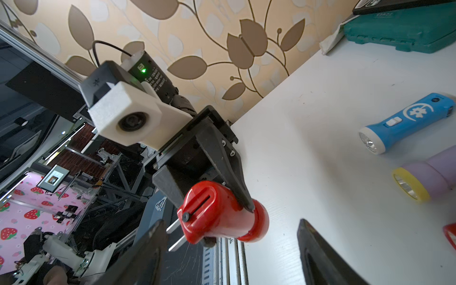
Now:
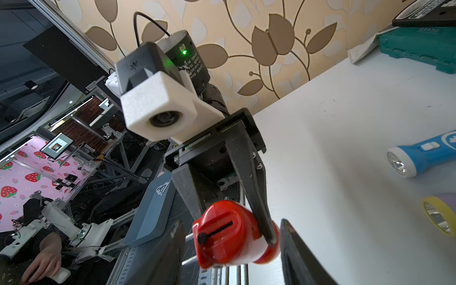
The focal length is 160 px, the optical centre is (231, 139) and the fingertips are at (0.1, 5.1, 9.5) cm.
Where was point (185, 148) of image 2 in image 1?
[161, 153]
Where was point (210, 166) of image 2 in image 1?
[188, 163]
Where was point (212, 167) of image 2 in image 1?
[190, 165]
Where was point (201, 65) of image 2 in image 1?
[163, 80]
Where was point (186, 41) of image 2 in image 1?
[144, 61]
